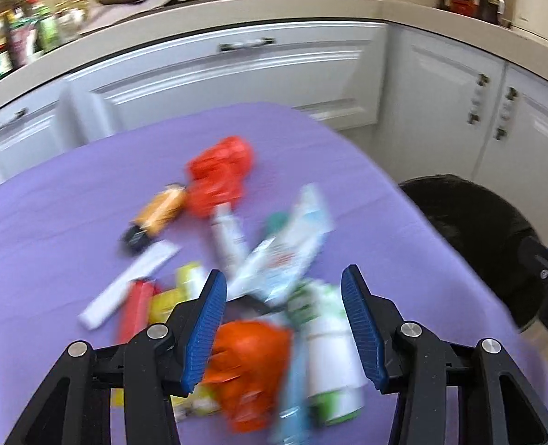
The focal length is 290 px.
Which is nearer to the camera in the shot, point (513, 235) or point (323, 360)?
point (323, 360)

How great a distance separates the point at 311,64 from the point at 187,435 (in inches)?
27.22

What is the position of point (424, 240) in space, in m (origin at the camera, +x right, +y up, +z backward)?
(0.119, -0.015, -0.203)

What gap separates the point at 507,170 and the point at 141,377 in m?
0.664

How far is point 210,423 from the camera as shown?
4.96 inches

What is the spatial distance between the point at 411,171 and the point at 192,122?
2.092 ft

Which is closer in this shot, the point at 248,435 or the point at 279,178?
the point at 248,435

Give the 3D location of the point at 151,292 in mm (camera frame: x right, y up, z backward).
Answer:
(-79, -46, -168)

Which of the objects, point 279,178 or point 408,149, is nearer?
point 279,178

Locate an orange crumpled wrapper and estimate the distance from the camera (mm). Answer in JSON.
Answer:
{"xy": [254, 362], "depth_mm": 121}

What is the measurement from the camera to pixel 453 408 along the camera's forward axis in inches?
4.48

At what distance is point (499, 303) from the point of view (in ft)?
0.503

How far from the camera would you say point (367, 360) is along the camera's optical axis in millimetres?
77

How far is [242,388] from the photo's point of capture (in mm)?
119

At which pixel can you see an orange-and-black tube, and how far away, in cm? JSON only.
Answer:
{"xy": [157, 214], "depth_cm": 22.4}

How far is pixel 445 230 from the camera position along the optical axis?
41.0 cm

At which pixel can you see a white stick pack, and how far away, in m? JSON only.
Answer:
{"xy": [116, 292], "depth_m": 0.179}

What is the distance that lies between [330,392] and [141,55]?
1.961 feet

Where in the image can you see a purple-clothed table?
(25,228)

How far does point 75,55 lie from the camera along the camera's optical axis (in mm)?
405

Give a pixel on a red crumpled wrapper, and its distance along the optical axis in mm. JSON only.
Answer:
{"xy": [222, 172], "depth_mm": 229}

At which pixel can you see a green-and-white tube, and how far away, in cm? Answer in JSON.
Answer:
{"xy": [330, 339], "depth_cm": 13.7}

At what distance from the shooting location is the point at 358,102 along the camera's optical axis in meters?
0.712
